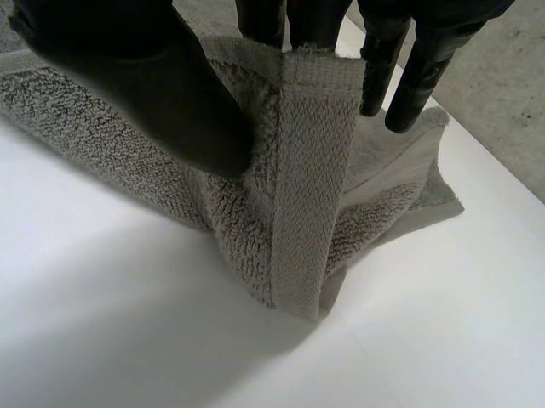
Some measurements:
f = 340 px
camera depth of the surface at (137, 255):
26.7 cm
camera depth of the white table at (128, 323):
24.1 cm
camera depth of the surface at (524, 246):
45.9 cm
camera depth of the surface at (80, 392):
21.6 cm
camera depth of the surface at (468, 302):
36.8 cm
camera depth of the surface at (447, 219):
43.1 cm
